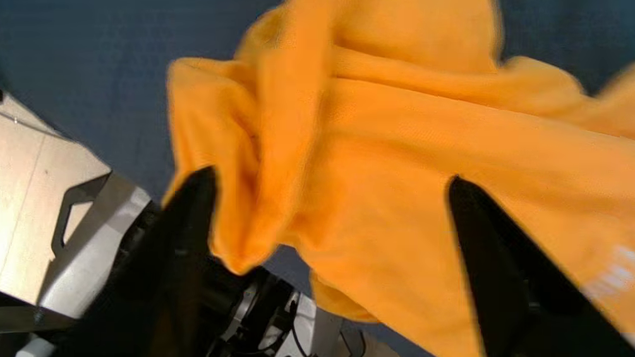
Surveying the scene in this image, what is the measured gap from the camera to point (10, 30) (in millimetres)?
252

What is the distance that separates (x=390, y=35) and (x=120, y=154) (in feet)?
0.650

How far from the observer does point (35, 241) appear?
3.628 ft

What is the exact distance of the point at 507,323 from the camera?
3.29 inches

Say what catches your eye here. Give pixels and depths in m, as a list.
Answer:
- garment (397, 158): 0.200 m

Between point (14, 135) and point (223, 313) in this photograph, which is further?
point (14, 135)

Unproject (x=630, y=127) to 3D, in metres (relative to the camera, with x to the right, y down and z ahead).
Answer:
(0.138, -0.022, 0.187)

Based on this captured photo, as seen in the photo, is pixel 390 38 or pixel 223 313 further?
pixel 223 313

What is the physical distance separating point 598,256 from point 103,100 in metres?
0.294

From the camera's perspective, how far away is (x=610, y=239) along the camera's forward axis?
0.194 metres

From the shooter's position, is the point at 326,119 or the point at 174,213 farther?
the point at 326,119

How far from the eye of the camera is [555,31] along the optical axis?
20.9cm

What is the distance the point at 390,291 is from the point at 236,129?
120 millimetres

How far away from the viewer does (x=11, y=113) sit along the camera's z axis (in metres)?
0.990

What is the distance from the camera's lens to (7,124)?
1.015m

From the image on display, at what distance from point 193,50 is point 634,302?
0.881 feet

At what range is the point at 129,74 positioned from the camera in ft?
0.822

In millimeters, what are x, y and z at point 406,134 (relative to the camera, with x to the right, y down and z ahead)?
(41, -21, 195)
